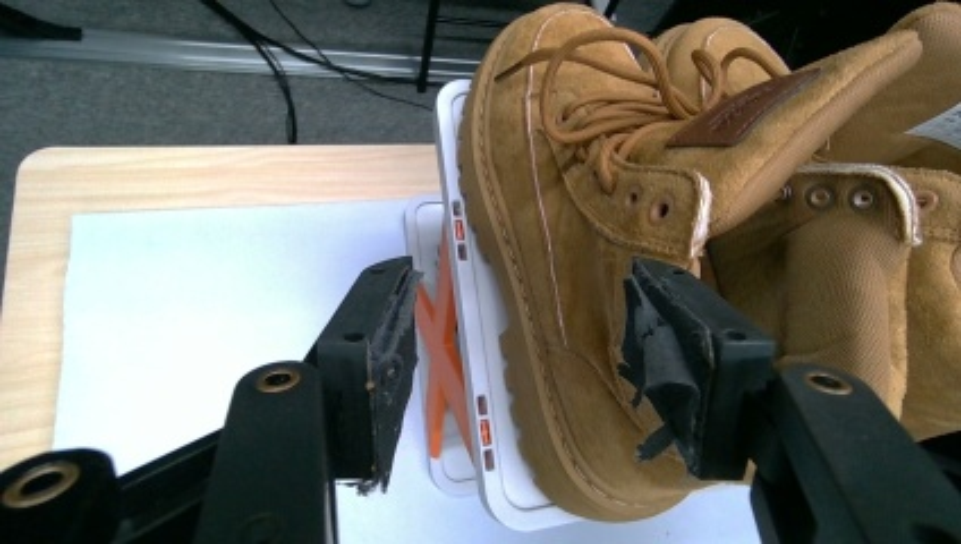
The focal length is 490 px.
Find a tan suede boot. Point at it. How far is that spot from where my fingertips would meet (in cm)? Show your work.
Where the fingertips would meet: pixel (522, 304), depth ≈ 11.4 cm
Tan suede boot: pixel (810, 264), depth ≈ 17.7 cm
Forward = object depth - fingertip depth = 17.7 - 11.4 = 6.3 cm
Right of the fingertips ≈ 11.0 cm
Down from the fingertips ≈ -1.0 cm
Straight-line distance = √(forward² + right² + down²) = √(6.3² + 11.0² + (-1.0)²) = 12.7 cm
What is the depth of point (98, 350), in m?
0.366
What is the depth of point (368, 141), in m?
1.217
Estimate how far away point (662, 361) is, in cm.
8.4
